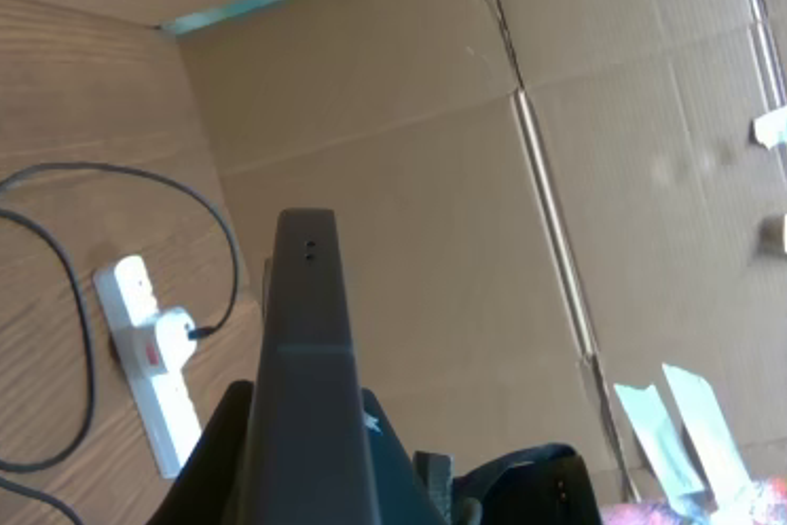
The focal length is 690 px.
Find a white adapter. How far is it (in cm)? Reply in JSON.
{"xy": [153, 344], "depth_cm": 59.8}
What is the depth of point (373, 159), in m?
0.96
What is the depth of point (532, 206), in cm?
92.9
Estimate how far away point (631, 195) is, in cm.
90.5
